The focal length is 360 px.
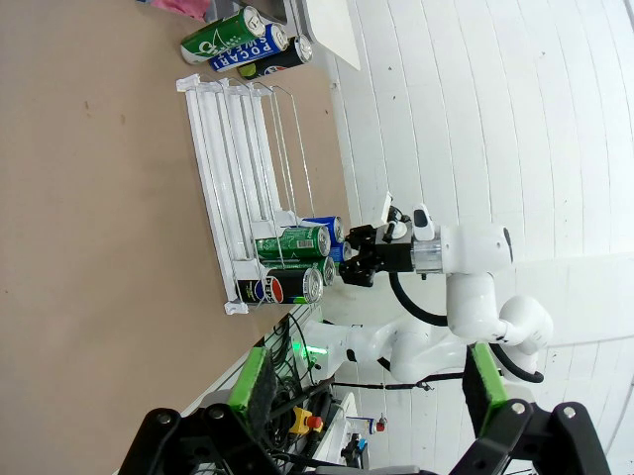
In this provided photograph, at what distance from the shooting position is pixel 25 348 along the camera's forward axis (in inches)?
10.22

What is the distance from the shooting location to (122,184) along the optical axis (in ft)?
1.288

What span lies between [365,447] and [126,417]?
47.81 inches

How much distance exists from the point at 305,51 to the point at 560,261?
1.797 m

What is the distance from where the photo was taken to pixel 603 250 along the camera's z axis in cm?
153.1

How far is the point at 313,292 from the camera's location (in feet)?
1.761

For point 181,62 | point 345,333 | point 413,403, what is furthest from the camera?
point 413,403

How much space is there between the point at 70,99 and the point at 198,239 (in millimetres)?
276

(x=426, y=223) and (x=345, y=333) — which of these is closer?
(x=426, y=223)

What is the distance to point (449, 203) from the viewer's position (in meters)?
1.860

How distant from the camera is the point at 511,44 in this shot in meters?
1.507

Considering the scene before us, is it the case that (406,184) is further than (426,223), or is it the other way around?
(406,184)

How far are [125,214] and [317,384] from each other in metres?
0.916

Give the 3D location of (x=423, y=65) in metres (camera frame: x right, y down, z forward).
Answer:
(0.589, -0.957, 1.737)

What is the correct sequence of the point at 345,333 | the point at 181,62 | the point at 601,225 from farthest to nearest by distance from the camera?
1. the point at 601,225
2. the point at 345,333
3. the point at 181,62

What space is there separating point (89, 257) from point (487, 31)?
6.674 ft

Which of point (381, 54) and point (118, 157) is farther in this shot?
point (381, 54)

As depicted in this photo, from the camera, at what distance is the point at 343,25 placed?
1.314 m

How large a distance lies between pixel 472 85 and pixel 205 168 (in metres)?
1.672

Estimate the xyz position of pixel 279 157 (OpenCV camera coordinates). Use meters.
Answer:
(-0.077, -0.181, 0.761)

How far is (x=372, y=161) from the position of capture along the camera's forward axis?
1987 mm

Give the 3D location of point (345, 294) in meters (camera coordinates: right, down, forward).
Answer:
(0.187, 0.332, 2.228)

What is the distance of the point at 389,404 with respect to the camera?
2212 mm
